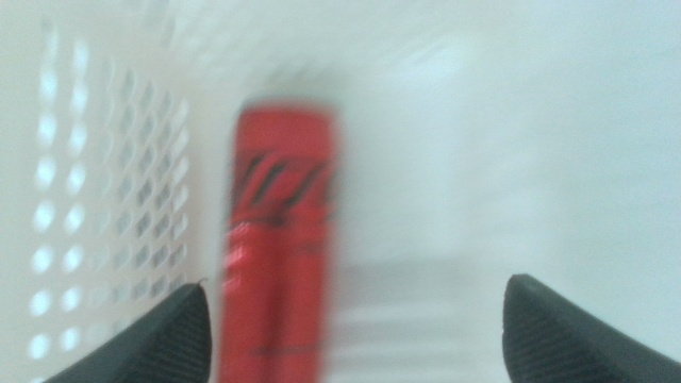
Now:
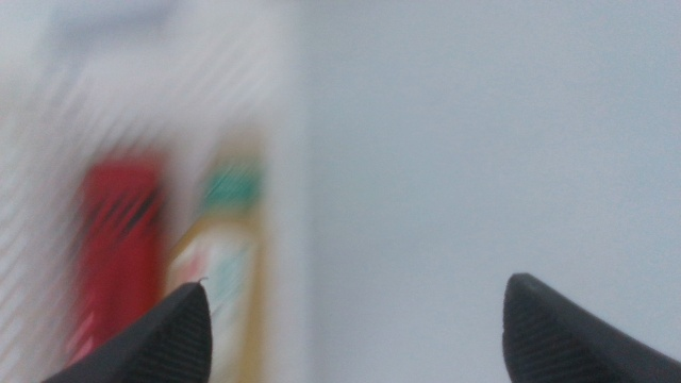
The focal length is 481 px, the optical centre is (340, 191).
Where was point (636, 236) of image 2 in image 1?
out of view
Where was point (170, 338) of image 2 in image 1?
on the gripper
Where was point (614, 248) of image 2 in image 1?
out of view
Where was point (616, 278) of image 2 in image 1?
out of view
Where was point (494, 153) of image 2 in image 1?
out of view
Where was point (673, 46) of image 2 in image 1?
out of view
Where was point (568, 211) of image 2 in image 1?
out of view
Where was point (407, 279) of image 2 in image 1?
hidden
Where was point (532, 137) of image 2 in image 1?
out of view
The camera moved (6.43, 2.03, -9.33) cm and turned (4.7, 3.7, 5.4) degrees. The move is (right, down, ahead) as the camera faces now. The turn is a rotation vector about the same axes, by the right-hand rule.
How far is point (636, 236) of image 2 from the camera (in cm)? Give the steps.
Same point in image 1: out of view, so can't triangulate
Depth by eye ≈ 33.8 cm
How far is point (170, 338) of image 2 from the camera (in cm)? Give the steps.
Same point in image 1: it moves with the camera, so can't triangulate
Depth by eye ≈ 9.4 cm
